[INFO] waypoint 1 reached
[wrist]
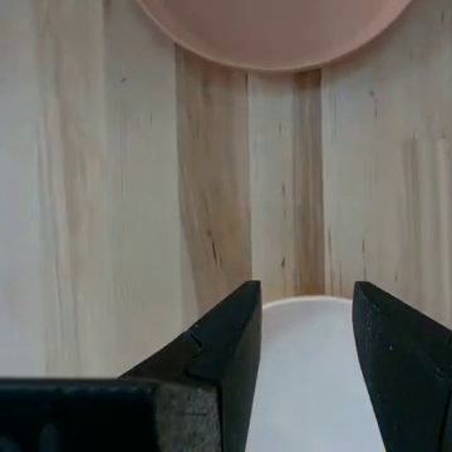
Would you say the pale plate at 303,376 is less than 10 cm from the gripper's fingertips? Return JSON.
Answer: {"estimate": false}
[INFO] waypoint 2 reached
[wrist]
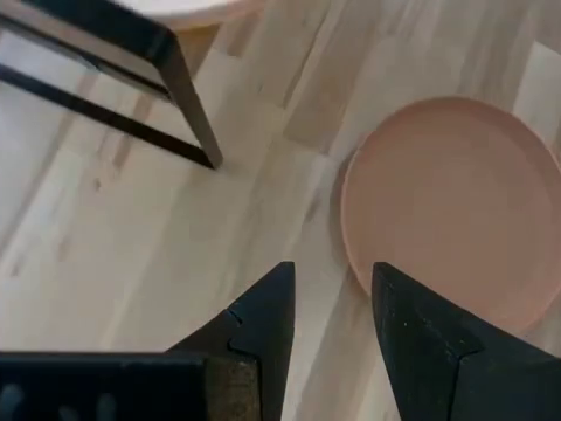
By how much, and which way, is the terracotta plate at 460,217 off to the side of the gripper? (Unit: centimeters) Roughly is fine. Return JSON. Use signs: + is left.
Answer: {"left_cm": -11}
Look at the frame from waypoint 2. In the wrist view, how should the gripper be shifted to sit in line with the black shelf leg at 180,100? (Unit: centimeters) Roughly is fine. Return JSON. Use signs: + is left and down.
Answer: {"left_cm": 5, "down_cm": -5}
